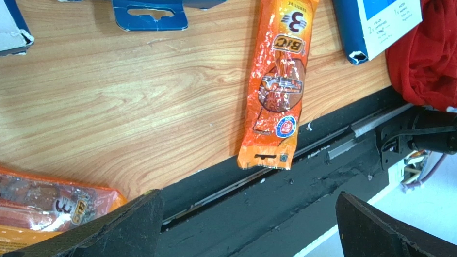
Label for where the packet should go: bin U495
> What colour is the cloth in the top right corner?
Red
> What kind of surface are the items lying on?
They are lying on a light wood-grain tabletop.
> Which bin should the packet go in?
Bin U495
> am i left of the point seen at column 279, row 199
Format: JSON
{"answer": true}
> What's the along-axis gap between the gripper tips and the point seen at column 279, row 199 (cm)? Format: JSON
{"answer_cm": 11.5}
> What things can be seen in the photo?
Orange packets, blue boxes, red cloth, black gripper
